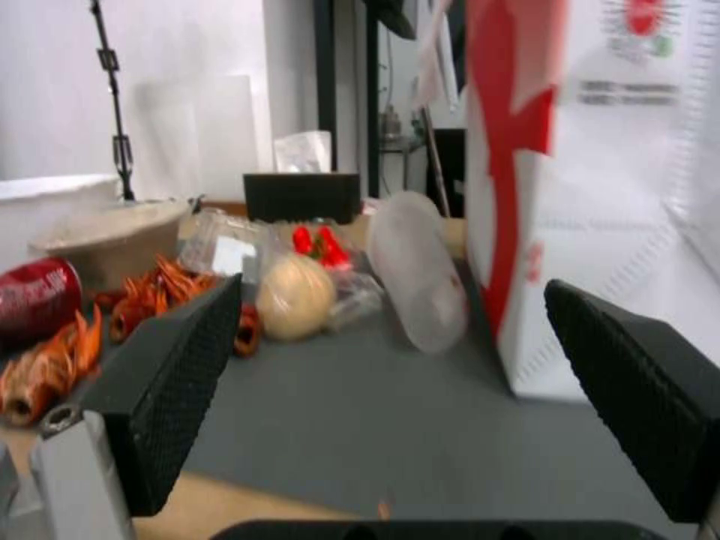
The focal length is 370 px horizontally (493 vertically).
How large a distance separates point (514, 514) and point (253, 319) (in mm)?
235

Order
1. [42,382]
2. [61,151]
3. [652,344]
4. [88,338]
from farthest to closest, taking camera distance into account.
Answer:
[61,151] > [88,338] > [42,382] > [652,344]

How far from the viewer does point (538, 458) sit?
217 millimetres

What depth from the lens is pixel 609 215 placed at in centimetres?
22.8

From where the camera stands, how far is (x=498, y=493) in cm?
19.8

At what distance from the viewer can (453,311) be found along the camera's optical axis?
0.31 meters

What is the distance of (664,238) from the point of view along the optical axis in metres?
0.23

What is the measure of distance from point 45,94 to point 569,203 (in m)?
1.27

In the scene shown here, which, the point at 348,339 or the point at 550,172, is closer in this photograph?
the point at 550,172

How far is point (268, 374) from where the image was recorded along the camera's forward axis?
0.30m

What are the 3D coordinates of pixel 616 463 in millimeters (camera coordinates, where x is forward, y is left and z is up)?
(212, -149, -84)

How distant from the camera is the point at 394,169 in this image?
1813 millimetres

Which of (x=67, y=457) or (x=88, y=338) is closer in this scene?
(x=67, y=457)

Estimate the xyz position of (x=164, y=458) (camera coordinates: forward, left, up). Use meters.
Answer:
(0.076, 0.041, -0.029)

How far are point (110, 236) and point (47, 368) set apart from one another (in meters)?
0.15

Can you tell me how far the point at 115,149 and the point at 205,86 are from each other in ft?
0.71

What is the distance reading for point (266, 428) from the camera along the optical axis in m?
0.25
